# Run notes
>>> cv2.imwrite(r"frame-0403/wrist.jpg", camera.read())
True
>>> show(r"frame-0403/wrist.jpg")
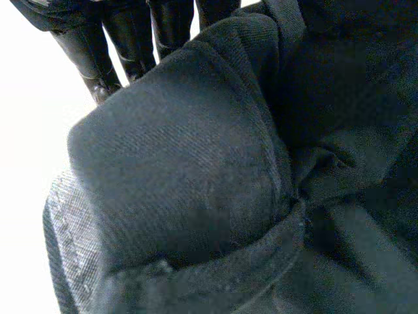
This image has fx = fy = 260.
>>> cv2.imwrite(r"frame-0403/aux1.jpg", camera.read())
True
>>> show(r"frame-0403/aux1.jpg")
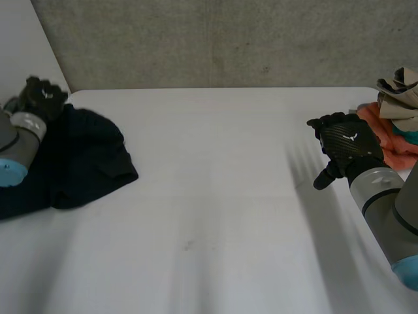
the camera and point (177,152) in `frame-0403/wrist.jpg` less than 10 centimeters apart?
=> yes
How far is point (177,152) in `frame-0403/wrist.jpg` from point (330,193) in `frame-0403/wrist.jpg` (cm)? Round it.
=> roughly 5 centimeters
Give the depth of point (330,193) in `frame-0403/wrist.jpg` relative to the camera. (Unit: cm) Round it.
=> roughly 7 centimeters
